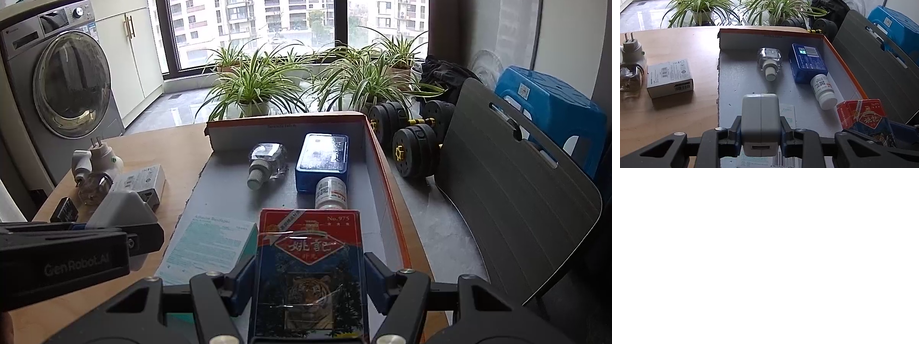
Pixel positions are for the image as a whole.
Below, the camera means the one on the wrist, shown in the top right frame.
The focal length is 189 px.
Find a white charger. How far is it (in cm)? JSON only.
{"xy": [760, 117], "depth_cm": 12.2}
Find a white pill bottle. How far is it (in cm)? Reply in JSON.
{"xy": [823, 91], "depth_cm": 28.6}
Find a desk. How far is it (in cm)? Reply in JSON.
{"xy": [661, 120], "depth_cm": 24.1}
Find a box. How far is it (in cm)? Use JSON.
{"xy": [842, 67], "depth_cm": 32.8}
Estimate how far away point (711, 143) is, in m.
0.085
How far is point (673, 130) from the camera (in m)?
0.232
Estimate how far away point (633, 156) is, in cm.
6.4
